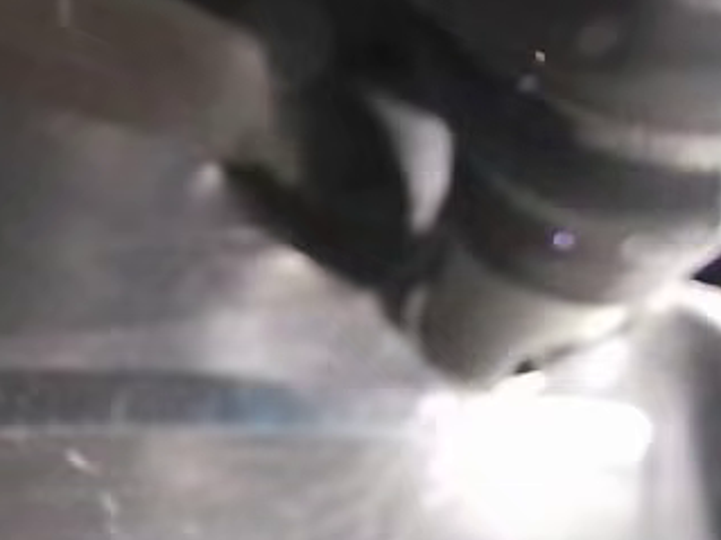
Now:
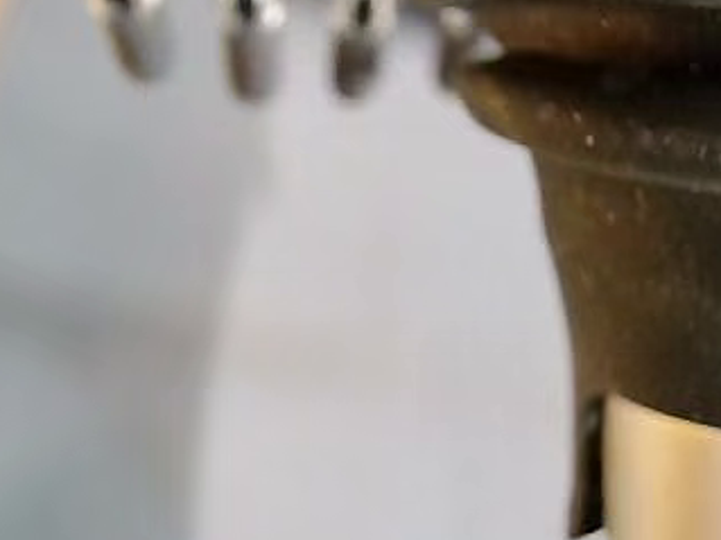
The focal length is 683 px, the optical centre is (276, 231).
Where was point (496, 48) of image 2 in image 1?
on the gripper
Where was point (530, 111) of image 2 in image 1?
on the gripper
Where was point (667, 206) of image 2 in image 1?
on the gripper
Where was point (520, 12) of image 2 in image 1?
on the gripper
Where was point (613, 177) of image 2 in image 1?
on the gripper
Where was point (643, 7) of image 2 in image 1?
on the gripper
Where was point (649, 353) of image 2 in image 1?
on the gripper
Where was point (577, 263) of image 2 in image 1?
on the gripper
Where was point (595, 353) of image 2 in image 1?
on the gripper
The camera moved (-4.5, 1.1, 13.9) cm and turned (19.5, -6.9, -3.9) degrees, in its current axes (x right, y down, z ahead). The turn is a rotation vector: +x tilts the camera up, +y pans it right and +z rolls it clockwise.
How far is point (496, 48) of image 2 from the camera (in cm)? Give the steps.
Same point in image 1: it moves with the camera, so can't triangulate
Depth ≈ 6.7 cm
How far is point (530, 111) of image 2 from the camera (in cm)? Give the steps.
Same point in image 1: it moves with the camera, so can't triangulate
Depth ≈ 5.5 cm
